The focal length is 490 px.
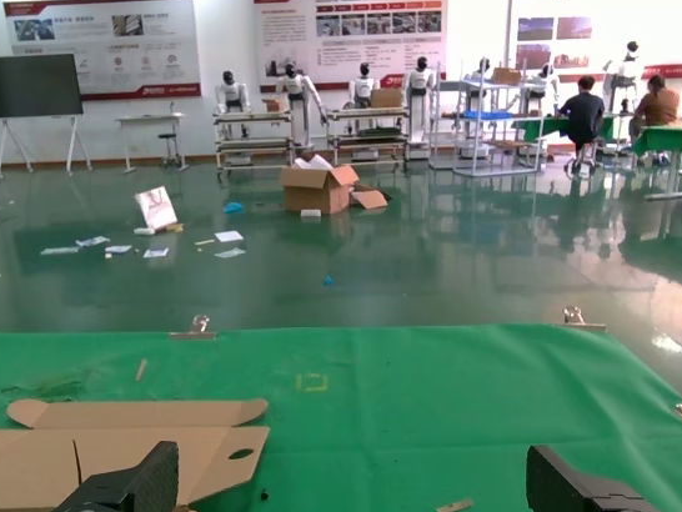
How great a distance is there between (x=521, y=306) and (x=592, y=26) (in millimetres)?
4971

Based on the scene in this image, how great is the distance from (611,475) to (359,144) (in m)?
6.194

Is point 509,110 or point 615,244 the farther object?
point 509,110

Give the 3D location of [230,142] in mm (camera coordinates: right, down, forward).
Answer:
(-1457, -1490, 6369)

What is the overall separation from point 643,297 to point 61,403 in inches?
130.04

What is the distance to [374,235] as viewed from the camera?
420.4 centimetres

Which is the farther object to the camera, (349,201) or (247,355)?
(349,201)

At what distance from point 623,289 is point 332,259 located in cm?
194.7

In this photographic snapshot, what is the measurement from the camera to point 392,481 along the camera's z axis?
46.9 centimetres

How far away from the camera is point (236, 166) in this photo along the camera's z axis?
6.686 meters

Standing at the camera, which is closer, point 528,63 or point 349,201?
point 349,201

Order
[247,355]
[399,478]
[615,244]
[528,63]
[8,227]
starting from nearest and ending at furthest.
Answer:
1. [399,478]
2. [247,355]
3. [615,244]
4. [8,227]
5. [528,63]

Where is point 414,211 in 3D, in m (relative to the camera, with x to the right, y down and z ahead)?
(0.715, -0.439, 4.848)

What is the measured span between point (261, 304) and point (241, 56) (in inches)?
186.62

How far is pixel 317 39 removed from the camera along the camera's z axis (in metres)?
6.589

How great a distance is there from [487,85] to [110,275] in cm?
484.7

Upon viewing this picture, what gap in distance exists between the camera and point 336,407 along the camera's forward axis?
1.898 ft

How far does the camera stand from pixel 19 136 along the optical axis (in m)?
6.363

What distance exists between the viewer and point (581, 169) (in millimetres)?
6755

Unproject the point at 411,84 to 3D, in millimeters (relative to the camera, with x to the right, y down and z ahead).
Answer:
(975, -2386, 6772)

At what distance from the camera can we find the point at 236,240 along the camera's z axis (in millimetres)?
4034

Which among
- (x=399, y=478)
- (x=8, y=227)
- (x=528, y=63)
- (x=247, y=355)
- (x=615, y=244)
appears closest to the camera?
(x=399, y=478)

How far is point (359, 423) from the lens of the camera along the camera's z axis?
1.806ft
